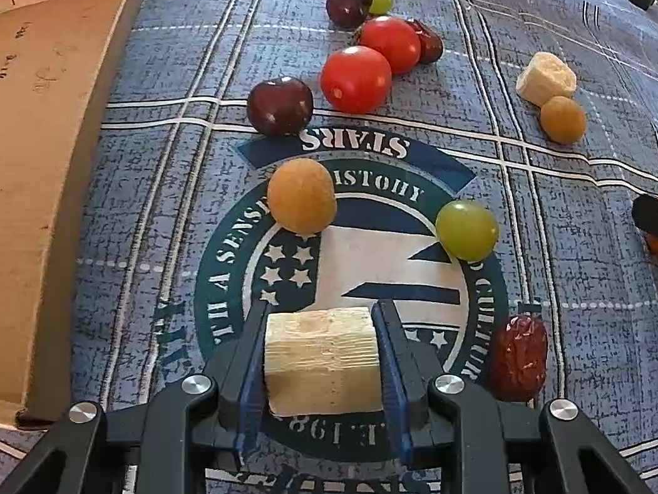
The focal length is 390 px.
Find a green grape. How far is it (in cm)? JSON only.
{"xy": [467, 228], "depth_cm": 13.7}
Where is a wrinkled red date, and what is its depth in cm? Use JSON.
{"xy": [516, 378], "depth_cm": 11.0}
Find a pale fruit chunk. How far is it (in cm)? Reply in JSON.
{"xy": [321, 355], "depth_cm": 9.9}
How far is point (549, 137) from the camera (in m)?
0.190
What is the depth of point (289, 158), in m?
0.166
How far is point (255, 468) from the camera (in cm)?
10.3
